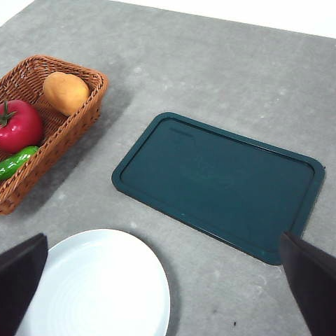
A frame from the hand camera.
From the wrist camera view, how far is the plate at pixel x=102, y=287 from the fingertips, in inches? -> ~11.5 in
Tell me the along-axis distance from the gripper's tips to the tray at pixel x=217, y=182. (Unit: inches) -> ~11.9 in
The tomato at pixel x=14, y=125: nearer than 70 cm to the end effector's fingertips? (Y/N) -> Y
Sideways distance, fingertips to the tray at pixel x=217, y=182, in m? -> right 0.076 m
